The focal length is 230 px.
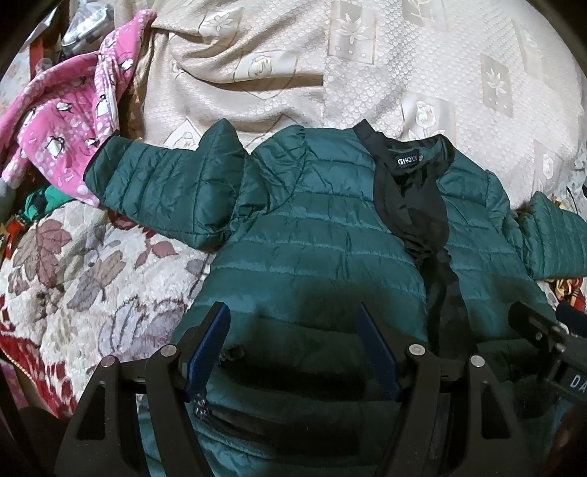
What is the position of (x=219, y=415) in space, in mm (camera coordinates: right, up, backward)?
(-49, -113, -114)

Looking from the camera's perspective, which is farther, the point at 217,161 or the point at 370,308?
the point at 217,161

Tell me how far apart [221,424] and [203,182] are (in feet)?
0.77

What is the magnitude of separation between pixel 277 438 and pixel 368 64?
1.564 ft

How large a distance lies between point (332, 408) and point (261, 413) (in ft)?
0.15

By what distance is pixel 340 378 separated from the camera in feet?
0.44

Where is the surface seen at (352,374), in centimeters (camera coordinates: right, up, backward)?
(4.0, -8.9, -13.5)

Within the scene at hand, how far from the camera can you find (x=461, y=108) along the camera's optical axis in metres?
0.28

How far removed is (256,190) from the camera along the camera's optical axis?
26.5 cm

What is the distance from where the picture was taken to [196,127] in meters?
0.39

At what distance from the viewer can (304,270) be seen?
20.5 centimetres

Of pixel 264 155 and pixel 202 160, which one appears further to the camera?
pixel 264 155

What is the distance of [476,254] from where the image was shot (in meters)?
0.23

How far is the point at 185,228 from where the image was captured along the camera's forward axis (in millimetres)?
239

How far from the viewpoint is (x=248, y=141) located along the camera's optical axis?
36.0 centimetres

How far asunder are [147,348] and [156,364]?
135 mm

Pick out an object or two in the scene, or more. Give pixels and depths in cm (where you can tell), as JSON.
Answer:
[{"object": "dark green quilted jacket", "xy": [323, 235], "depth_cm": 24.7}, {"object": "floral blanket", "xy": [92, 275]}, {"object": "pink penguin-print garment", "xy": [66, 132]}, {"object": "cream patterned bedspread", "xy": [367, 66], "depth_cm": 27.4}]

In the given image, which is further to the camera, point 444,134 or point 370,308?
point 444,134
